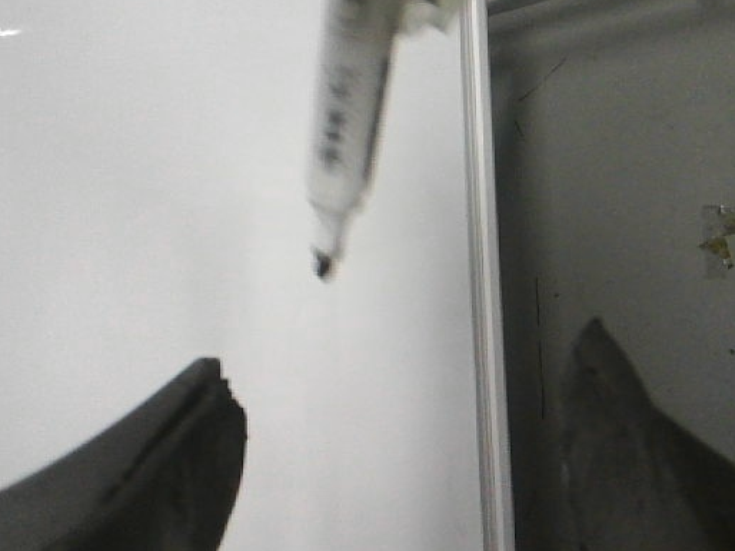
Question: What distance separates pixel 709,278 from the camera? Answer in inches. Number only.
Answer: 35.7

Question: Tell me the distance from the viewpoint to pixel 242,296. Answer in inches. Number only.
Answer: 11.7

Question: In the actual world, pixel 709,278 is how far from pixel 409,421? Answer in inches. Number only.
Answer: 28.6

Question: Which is at less depth: pixel 476,503 or pixel 634,296?
Answer: pixel 476,503

Question: How far away from the viewer does pixel 49,455 sit? Answer in inches. Number only.
Answer: 11.2

